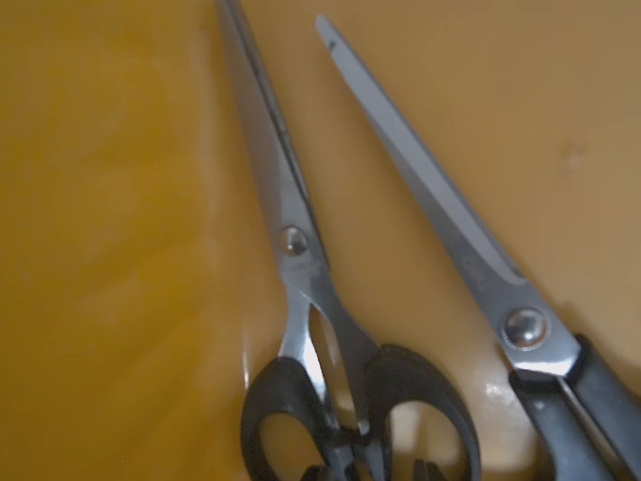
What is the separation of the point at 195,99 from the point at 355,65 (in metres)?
0.040

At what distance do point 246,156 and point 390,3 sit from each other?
4.6 cm

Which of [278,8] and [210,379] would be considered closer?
[278,8]

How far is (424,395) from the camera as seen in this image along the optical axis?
8.9 centimetres

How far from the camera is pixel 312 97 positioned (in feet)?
0.286

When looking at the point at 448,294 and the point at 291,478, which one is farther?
the point at 291,478

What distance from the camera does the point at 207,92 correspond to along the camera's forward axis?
0.313 feet

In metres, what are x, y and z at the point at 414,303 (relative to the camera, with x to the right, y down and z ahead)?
(0.023, 0.014, 0.090)

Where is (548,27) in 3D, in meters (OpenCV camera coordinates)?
(0.044, -0.038, 0.069)

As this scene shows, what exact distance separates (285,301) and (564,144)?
0.241 feet

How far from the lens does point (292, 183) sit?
8.8 centimetres

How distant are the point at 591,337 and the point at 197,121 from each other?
0.103 metres

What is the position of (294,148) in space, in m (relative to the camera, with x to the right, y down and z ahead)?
(-0.005, -0.019, 0.088)

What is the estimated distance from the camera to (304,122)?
0.089 metres

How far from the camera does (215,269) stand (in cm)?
10.4

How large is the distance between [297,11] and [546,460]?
0.112m

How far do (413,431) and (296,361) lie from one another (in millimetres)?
35

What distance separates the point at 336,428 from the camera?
0.100 metres

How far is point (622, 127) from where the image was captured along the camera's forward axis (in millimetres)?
68

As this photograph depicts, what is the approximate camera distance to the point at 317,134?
89 mm
